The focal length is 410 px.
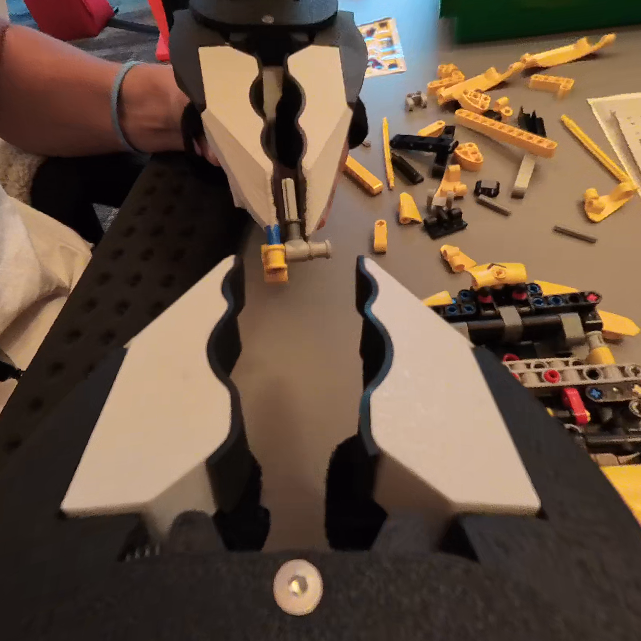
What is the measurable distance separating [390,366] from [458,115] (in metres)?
0.298

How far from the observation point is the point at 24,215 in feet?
0.982

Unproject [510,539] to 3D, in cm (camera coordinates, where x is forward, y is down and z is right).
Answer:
(6.1, 3.1, 2.7)

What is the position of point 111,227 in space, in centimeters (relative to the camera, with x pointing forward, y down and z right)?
(28.3, -6.7, -14.9)

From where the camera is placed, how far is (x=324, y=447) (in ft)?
0.662

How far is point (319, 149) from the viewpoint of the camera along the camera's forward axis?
0.519 feet

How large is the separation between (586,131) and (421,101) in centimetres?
12.5

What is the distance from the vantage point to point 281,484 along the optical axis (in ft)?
0.641

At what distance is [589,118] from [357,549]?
331mm

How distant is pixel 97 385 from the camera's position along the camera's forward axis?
8.2 centimetres

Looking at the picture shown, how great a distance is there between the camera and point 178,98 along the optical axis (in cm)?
28.7

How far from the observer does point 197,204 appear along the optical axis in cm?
28.5

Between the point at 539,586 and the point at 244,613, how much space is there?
0.123ft

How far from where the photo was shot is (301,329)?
24.1cm

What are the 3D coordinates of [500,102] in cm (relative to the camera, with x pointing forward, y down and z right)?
(30.9, -16.5, 13.5)

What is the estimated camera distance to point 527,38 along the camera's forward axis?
0.378 m
